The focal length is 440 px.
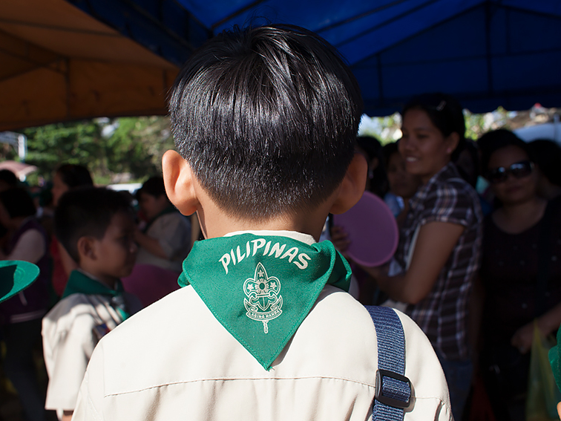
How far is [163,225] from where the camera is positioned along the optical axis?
3.41 meters

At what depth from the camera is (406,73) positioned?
5351 millimetres

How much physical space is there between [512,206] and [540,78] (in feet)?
12.3

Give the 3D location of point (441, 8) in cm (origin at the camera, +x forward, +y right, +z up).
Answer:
(462, 167, 211)

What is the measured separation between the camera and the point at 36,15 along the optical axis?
124 inches

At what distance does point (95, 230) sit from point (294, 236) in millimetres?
1423

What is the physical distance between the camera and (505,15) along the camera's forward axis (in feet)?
16.0

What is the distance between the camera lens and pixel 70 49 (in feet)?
14.4

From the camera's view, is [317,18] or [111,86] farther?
[111,86]

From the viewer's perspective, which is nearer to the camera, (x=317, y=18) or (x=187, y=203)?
(x=187, y=203)

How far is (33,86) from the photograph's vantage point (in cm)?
515

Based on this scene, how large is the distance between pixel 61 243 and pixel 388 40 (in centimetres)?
437

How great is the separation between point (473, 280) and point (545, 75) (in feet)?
14.6

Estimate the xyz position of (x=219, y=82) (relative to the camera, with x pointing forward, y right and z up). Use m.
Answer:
(0.73, -0.10, 0.21)

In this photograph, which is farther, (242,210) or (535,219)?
(535,219)

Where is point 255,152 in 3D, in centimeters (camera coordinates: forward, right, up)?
(71, -4, 9)

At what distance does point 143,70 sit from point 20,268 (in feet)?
12.9

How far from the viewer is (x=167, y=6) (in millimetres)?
2963

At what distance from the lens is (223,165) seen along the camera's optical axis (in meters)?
0.74

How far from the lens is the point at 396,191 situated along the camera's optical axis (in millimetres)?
3081

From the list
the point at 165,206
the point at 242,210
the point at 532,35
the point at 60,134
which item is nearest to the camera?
the point at 242,210

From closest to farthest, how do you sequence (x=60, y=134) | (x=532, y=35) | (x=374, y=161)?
(x=374, y=161)
(x=532, y=35)
(x=60, y=134)

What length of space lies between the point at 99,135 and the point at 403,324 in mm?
33463
